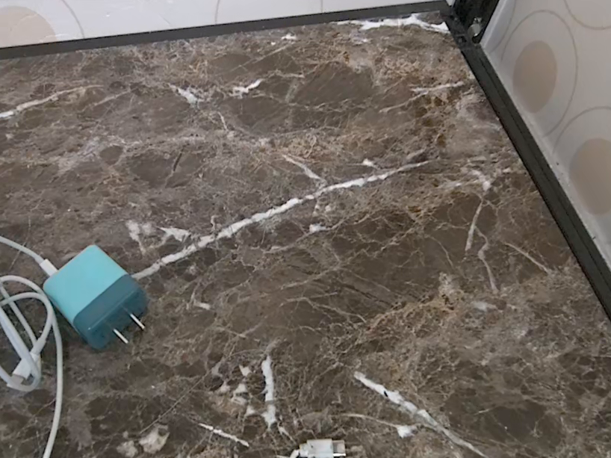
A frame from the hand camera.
Tell me if the teal plug located at (94, 291) would slide into a 0.9 inches opening without touching the sides. -> no
depth from camera for the teal plug located at (94, 291)
Use inches. Digits only. -> 11.5
